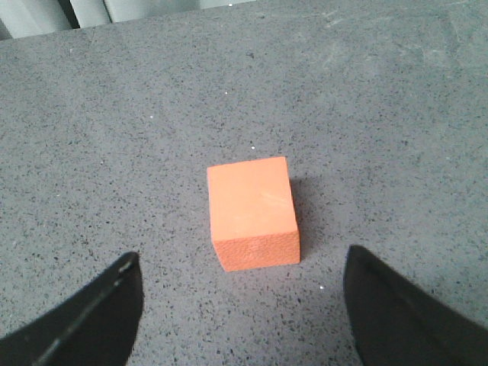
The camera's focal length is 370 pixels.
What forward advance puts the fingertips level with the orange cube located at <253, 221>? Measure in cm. 12.1
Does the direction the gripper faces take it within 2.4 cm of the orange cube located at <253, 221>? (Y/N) N
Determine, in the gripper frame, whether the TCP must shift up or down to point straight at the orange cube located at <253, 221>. down
